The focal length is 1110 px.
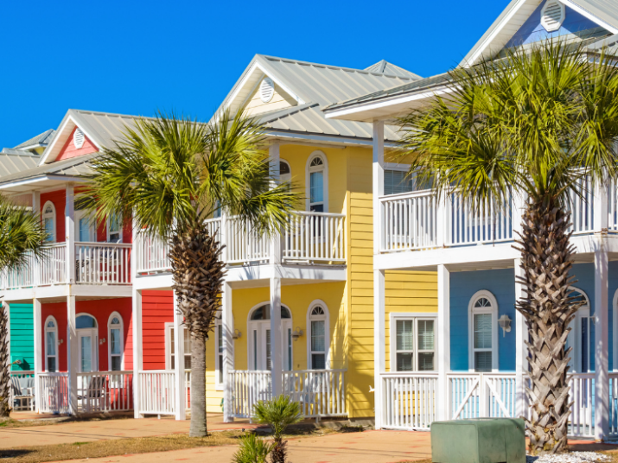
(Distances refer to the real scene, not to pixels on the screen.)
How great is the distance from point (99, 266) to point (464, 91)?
15.5 metres

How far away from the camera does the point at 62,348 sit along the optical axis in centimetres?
3157

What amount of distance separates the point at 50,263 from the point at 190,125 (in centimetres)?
1018

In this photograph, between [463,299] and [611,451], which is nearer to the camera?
[611,451]

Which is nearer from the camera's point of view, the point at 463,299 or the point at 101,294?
the point at 463,299

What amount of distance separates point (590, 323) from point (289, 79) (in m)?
9.86

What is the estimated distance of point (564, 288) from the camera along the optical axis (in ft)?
46.0

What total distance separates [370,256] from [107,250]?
7.61 meters

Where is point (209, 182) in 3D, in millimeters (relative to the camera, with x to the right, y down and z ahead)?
(-1627, -800, 18314)

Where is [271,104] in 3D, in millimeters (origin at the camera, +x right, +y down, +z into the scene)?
(-884, -3015, 26575)

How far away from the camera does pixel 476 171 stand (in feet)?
45.7

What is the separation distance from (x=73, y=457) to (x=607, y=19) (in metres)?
12.0

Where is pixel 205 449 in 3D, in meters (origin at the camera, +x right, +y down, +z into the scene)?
(-1.66, 3.50, 17.92)

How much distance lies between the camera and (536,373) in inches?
549

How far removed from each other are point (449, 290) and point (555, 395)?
852cm

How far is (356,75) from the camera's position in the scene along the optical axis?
1095 inches

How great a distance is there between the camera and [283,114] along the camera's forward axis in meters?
23.2

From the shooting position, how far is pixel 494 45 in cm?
2312

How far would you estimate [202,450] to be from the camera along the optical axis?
17.8 metres

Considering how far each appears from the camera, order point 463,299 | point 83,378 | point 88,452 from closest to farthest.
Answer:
point 88,452 < point 463,299 < point 83,378

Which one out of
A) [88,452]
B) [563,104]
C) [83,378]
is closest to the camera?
[563,104]

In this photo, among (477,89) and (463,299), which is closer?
(477,89)

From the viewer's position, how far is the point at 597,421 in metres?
16.9
